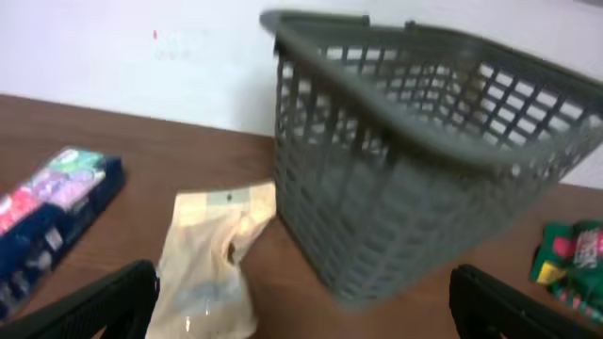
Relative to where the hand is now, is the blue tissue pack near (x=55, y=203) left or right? left
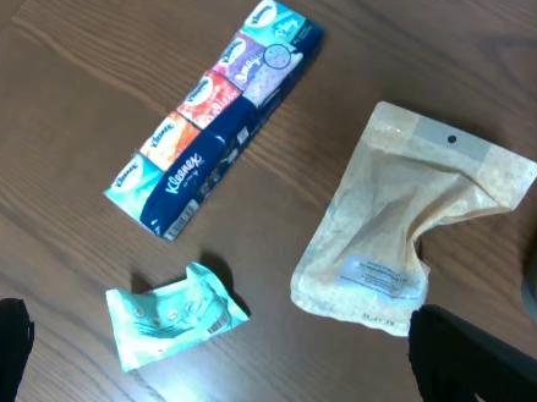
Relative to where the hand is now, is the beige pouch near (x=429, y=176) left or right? right
